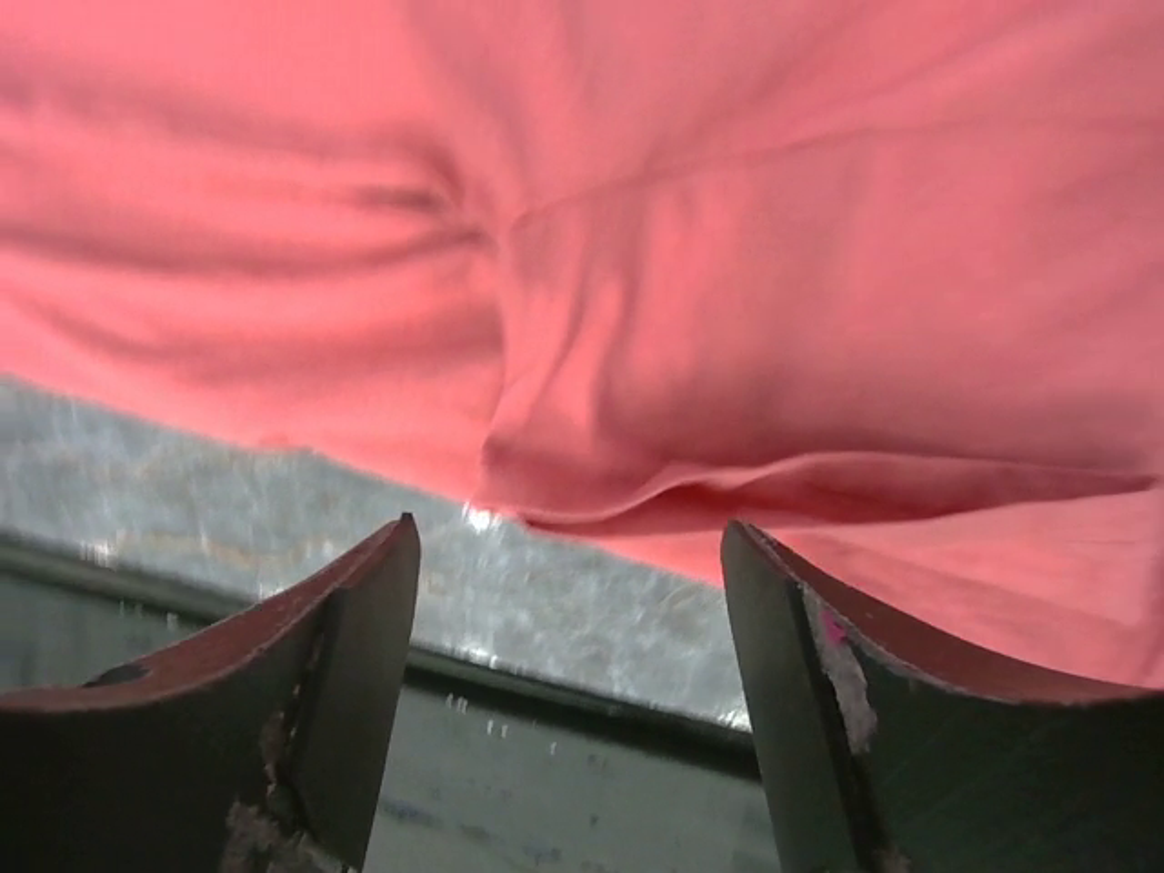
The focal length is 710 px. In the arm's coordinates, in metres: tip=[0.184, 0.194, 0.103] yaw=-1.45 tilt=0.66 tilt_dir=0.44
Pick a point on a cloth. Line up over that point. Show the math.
Cloth: at (637, 273)
Where the gripper would land: (629, 445)
Offset right in the image ≈ 0.000 m
Offset up in the image ≈ 0.052 m
Image right, in the arm's axes = (cos(yaw), sin(yaw)) = (cos(-1.45), sin(-1.45)) = (0.121, -0.993)
Image up, in the arm's axes = (-sin(yaw), cos(yaw)) = (0.993, 0.121)
Move = offset right × image right + offset up × image up = 0.000 × (0.121, -0.993) + 0.052 × (0.993, 0.121) = (0.052, 0.006) m
New position = tip + move = (0.184, 0.194) + (0.052, 0.006) = (0.236, 0.200) m
Length of the move = √(0.052² + 0.006²) = 0.052 m
Lined up before moving (within 0.02 m)? 0.052 ≥ 0.02, so no
